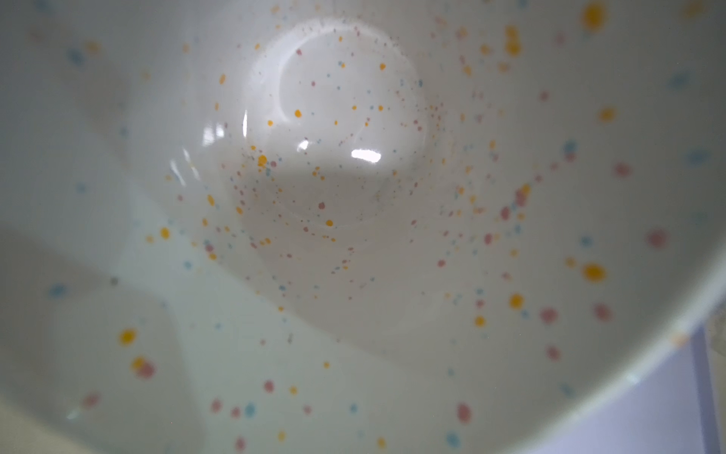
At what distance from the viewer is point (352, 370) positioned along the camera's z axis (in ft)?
0.204

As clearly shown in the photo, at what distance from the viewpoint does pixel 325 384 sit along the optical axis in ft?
0.198

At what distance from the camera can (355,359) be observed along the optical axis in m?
0.066

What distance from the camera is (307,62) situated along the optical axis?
12.4cm

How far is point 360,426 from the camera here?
5.2cm

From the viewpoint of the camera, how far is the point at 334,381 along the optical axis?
0.061 metres

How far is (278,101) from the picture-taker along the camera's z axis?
12.5cm
